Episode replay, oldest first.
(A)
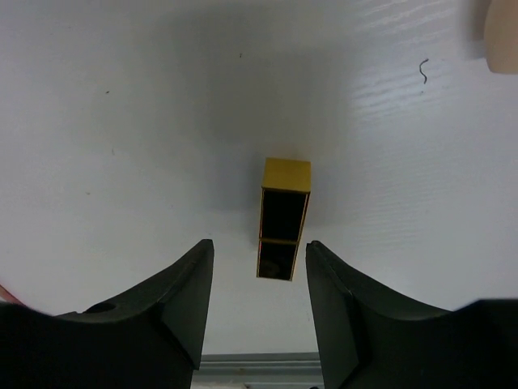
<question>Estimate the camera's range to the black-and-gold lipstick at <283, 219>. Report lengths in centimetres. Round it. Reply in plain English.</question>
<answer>Somewhere near 16 cm.</answer>
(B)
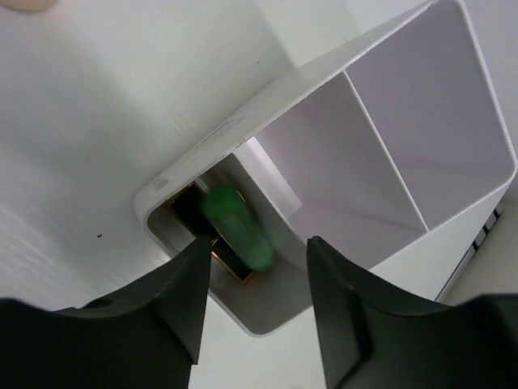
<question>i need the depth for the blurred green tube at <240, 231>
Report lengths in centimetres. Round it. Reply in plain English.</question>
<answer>It's roughly 19 cm from the lens.</answer>
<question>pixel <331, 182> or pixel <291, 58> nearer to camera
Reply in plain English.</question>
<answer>Going with pixel <331, 182>.</answer>
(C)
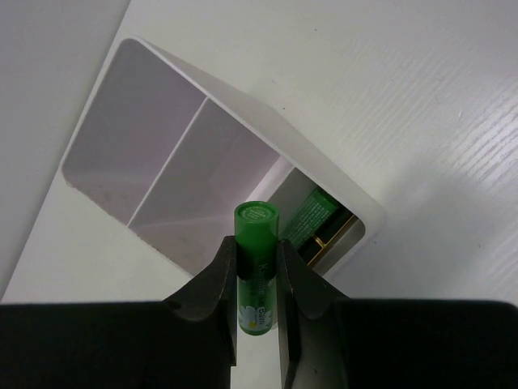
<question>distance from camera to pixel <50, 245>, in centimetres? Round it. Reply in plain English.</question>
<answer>44 cm.</answer>
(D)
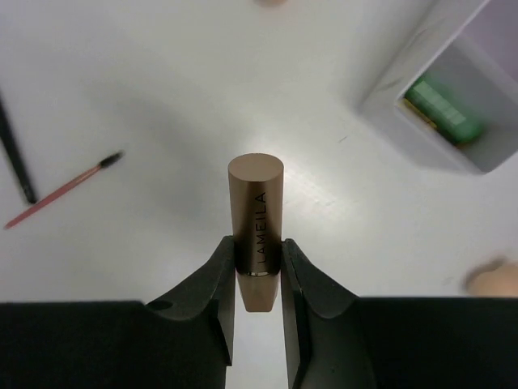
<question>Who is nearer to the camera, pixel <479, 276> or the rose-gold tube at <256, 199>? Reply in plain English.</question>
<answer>Pretty sure it's the rose-gold tube at <256, 199>.</answer>
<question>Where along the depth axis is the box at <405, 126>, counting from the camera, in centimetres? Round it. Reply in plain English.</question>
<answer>I'd estimate 25 cm.</answer>
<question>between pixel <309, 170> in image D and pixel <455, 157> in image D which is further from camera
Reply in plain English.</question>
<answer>Pixel <309, 170> in image D, by depth.</answer>
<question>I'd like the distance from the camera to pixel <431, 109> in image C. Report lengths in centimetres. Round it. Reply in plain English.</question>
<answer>About 21 cm from the camera.</answer>
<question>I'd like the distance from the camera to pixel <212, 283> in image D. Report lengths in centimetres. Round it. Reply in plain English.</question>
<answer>9 cm, roughly.</answer>
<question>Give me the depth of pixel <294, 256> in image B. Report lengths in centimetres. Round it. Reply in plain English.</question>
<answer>Roughly 18 cm.</answer>
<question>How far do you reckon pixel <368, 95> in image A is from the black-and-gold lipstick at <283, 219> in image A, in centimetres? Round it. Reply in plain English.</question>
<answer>I get 7 cm.</answer>
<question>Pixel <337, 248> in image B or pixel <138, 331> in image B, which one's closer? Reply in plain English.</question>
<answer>Pixel <138, 331> in image B, it seems.</answer>
